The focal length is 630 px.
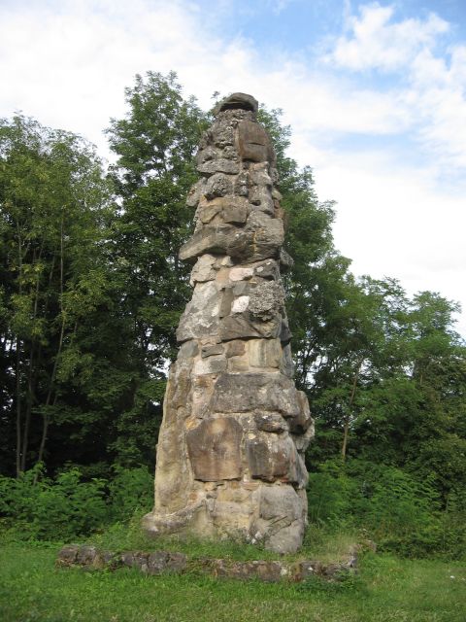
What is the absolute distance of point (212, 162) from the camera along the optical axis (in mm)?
8492

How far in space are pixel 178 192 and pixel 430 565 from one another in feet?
36.7

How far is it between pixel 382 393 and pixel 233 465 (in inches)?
382

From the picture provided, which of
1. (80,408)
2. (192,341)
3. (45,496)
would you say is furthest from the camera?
(80,408)

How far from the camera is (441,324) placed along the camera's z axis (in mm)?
22016

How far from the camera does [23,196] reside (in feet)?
49.4

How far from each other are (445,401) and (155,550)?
13.0 m

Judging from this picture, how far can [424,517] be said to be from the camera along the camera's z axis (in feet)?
34.6

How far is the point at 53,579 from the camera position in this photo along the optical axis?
591 centimetres

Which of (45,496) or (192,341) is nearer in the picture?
(192,341)

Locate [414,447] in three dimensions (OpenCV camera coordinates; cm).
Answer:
(470, 354, 1641)

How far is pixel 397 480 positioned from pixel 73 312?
816 centimetres

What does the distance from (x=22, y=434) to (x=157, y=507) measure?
10.6 meters

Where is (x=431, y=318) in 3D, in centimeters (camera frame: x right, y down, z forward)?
(672, 25, 2141)

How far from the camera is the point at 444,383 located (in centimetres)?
1830

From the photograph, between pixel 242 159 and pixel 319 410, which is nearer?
pixel 242 159

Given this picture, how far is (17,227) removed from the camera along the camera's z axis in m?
15.8

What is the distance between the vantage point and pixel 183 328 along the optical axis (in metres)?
7.90

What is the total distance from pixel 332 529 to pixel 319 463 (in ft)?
22.7

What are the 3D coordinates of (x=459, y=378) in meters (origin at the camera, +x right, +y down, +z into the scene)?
(6.64, 1.98, 18.53)

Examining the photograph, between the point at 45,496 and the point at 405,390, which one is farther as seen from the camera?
the point at 405,390

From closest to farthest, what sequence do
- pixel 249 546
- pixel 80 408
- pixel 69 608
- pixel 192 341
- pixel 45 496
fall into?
pixel 69 608
pixel 249 546
pixel 192 341
pixel 45 496
pixel 80 408

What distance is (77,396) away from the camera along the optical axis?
16.8 meters
